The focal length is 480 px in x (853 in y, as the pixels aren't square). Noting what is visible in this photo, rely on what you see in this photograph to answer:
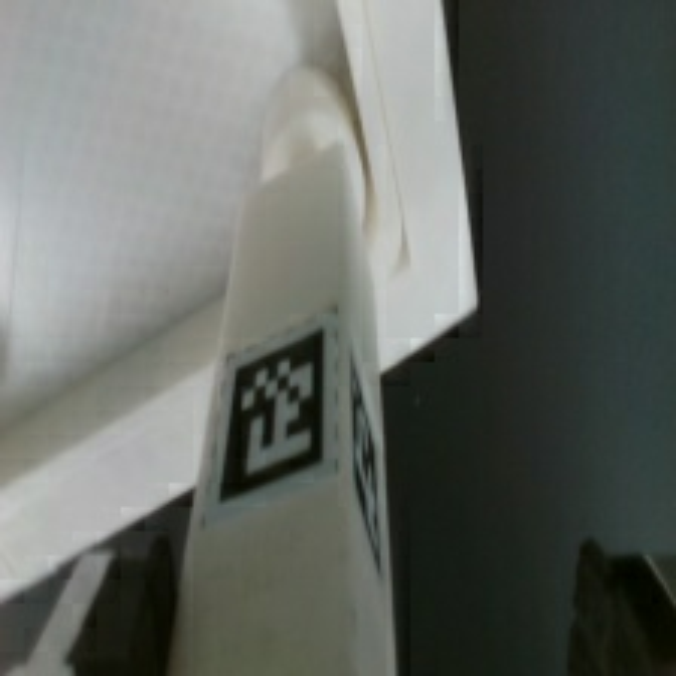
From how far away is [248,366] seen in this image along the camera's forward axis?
0.106 metres

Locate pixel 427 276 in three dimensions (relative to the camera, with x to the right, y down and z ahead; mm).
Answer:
(30, -11, 168)

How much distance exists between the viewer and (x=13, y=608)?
0.234 m

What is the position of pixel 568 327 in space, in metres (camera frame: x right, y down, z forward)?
(0.103, -0.001, 0.218)

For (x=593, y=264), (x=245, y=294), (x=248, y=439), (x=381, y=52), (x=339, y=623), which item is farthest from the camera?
(x=593, y=264)

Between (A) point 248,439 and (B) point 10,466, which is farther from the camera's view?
(B) point 10,466

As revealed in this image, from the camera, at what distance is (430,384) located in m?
0.220

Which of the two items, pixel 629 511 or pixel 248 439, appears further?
pixel 629 511

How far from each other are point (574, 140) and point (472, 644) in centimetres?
17.8

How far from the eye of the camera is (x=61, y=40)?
155mm

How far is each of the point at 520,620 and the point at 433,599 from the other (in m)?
0.058

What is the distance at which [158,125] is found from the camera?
167 millimetres

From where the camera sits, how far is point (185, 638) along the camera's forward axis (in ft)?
0.265

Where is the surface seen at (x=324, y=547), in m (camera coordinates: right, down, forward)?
(-0.003, 0.020, 0.080)

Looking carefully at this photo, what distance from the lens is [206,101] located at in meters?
0.166

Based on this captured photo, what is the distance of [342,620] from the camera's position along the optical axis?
0.241 ft

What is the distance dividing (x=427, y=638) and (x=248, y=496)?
0.717ft

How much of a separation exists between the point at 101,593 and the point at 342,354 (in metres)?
0.049

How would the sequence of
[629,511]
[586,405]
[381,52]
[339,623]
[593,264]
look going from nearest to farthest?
[339,623] → [381,52] → [593,264] → [586,405] → [629,511]

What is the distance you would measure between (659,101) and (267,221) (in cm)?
16.1

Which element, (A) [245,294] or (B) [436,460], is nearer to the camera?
(A) [245,294]

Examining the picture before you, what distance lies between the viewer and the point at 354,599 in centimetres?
7.6

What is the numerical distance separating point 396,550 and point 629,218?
14.0 cm
